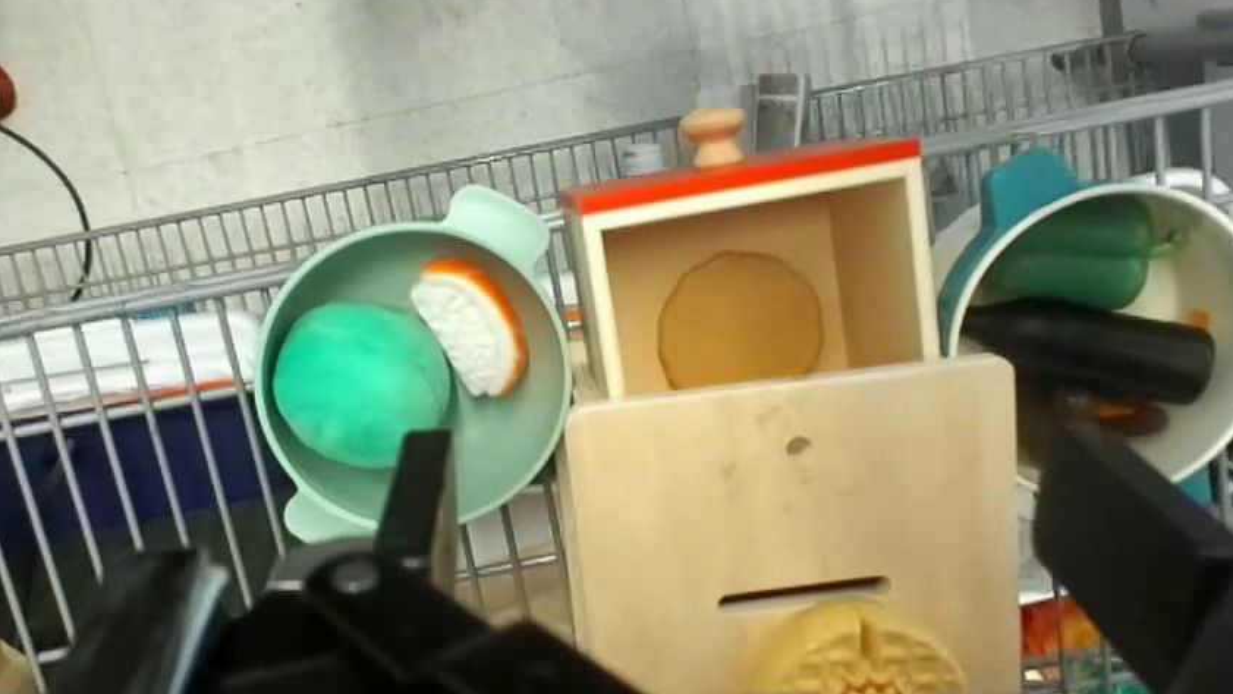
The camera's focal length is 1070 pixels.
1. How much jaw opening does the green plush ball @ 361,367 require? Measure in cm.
Measured across, the green plush ball @ 361,367 comes to 6.5 cm.
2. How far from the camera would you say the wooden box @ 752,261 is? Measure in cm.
Looking through the camera, the wooden box @ 752,261 is about 43.0 cm away.
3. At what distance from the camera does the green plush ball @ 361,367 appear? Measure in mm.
The green plush ball @ 361,367 sits 386 mm from the camera.
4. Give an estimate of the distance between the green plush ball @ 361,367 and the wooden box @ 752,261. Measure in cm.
The straight-line distance between the green plush ball @ 361,367 and the wooden box @ 752,261 is 16.0 cm.
